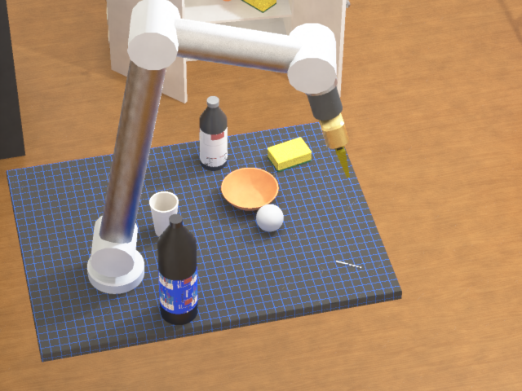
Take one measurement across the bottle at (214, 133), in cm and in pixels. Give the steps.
Actual size: about 6.7 cm
Edges: (200, 133), (227, 133)
Apparent size = 227 - 200 = 27 px
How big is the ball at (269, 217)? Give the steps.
Actual size: about 6.5 cm
Edges: (256, 217), (283, 217)
Apparent size = 283 - 256 = 27 px
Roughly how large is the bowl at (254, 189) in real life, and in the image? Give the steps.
Actual size: about 13.8 cm
Edges: (222, 189), (277, 189)
Apparent size = 277 - 222 = 55 px
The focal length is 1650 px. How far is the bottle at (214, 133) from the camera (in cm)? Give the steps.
Distance = focal length * actual size / apparent size = 1650 * 6.7 / 27 = 409.4 cm
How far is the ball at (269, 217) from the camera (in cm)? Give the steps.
Distance = focal length * actual size / apparent size = 1650 * 6.5 / 27 = 397.2 cm
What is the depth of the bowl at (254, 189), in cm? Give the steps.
Distance = focal length * actual size / apparent size = 1650 * 13.8 / 55 = 414.0 cm
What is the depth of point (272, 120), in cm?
572.3
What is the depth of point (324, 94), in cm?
352.4
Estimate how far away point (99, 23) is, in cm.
608.1
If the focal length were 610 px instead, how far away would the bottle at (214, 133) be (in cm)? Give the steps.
Distance = focal length * actual size / apparent size = 610 * 6.7 / 27 = 151.4 cm
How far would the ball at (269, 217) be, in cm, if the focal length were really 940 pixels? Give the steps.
Distance = focal length * actual size / apparent size = 940 * 6.5 / 27 = 226.3 cm
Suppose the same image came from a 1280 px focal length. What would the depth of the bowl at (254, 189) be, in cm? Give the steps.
Distance = focal length * actual size / apparent size = 1280 * 13.8 / 55 = 321.2 cm
